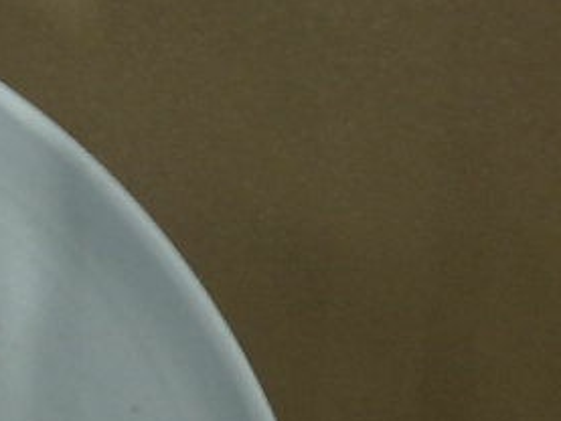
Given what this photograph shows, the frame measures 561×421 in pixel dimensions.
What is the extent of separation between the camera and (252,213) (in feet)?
0.542

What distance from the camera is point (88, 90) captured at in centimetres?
16.3

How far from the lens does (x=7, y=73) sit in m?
0.162

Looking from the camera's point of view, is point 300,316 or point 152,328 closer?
point 152,328

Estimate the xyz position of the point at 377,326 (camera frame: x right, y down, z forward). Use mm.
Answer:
(17, 20, 167)

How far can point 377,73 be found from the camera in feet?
0.538

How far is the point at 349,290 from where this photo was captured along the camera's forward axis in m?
0.166

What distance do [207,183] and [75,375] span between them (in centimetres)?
4.0

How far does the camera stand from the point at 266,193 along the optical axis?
0.165 meters

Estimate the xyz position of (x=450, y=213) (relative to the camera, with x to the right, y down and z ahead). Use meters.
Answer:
(0.029, 0.001, 0.166)

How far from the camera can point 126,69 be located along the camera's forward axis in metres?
0.163

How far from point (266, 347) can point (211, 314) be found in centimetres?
3.1

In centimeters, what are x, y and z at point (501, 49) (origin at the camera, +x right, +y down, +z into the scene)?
(3.7, -2.7, 16.4)

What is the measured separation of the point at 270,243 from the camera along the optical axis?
0.165 metres

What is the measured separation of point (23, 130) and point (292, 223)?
0.167ft

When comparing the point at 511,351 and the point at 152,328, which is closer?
the point at 152,328

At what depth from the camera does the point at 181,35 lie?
0.162 metres

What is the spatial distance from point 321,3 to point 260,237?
0.137ft

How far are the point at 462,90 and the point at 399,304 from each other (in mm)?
38

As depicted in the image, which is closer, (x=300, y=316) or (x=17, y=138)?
(x=17, y=138)

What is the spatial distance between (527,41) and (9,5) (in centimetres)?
8.9
